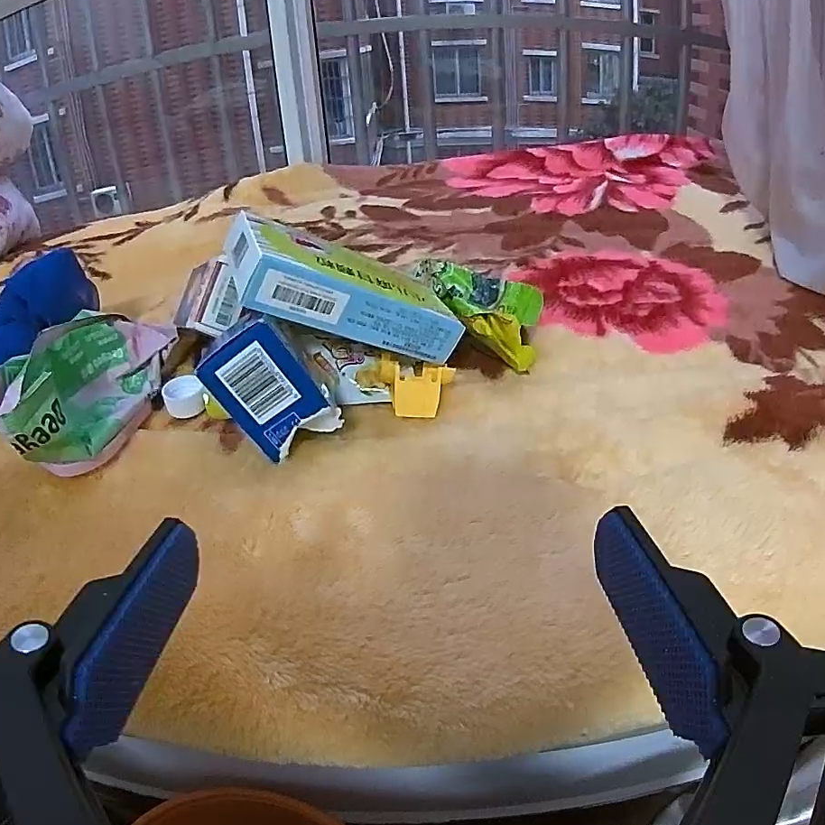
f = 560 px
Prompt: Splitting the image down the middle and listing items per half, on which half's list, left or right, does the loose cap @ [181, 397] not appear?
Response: right

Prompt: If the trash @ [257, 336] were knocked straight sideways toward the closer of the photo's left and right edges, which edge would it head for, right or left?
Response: left

